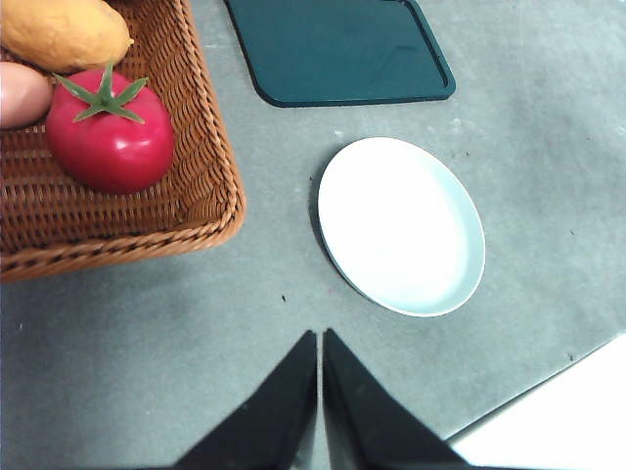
left or right of the jaws: the tomato located at column 111, row 146
A: right
B: left
B
Measured only along the gripper's pointing direction, how far away from the fingertips is the wicker basket located at column 206, row 166?
A: 22.4 cm
B: 13.6 cm
A
Along the approach vector, what's the offset from the TCP to the tomato located at column 111, row 146?
A: 102.9 cm
B: 17.6 cm
C: 57.2 cm
D: 31.8 cm
B
What planar nudge makes the fingers point straight at the wicker basket located at column 206, row 166?
A: 8.6 cm left; 0.3 cm up
B: 8.6 cm right; 0.3 cm up
A
End effector frame, image vertical: up or down toward the tomato located at column 111, row 146?
A: up
B: down
A
